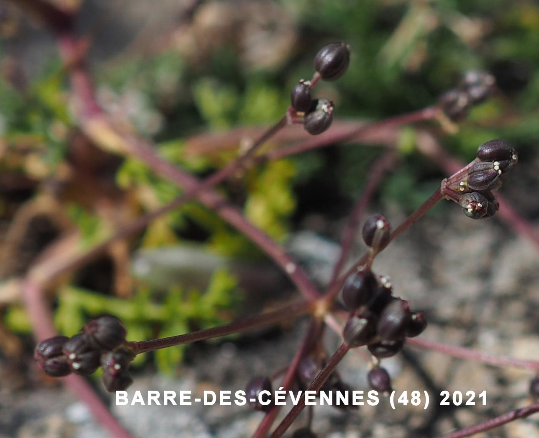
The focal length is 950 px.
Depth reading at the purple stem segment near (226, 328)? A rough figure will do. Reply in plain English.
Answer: The estimated depth of the purple stem segment near (226, 328) from the camera is 57 millimetres.
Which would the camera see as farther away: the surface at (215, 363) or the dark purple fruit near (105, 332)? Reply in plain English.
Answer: Comparing the surface at (215, 363) with the dark purple fruit near (105, 332), the object at greater depth is the surface at (215, 363).
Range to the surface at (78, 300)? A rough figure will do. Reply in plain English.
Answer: Seen from the camera, the surface at (78, 300) lies at a depth of 77 millimetres.
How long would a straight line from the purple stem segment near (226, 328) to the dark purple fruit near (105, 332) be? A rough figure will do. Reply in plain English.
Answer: The segment joining the purple stem segment near (226, 328) and the dark purple fruit near (105, 332) has a length of 8 millimetres.
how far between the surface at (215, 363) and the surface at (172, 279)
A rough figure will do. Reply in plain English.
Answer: The vector from the surface at (215, 363) to the surface at (172, 279) has a length of 8 millimetres.
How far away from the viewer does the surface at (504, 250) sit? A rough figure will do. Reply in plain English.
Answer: The distance between the lens and the surface at (504, 250) is 85 millimetres.
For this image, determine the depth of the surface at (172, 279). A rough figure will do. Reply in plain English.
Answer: The depth of the surface at (172, 279) is 79 millimetres.
